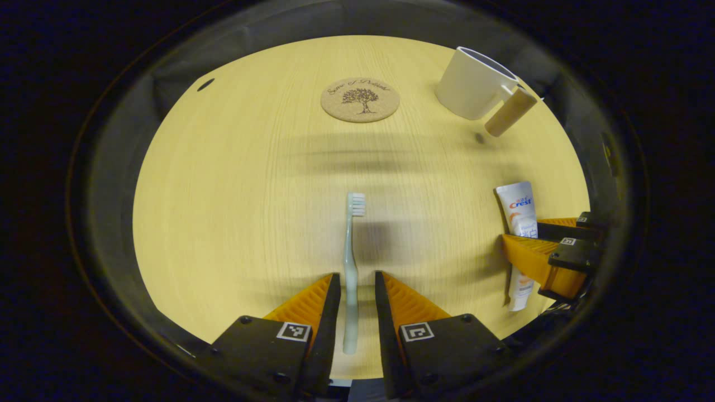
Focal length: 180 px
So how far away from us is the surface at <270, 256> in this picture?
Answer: 6.0 inches
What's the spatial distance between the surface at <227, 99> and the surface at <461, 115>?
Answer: 14.6 inches
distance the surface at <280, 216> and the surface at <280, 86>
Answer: 8.8 inches
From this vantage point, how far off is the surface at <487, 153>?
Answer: 6.8 inches
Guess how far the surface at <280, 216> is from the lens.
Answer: 6.2 inches
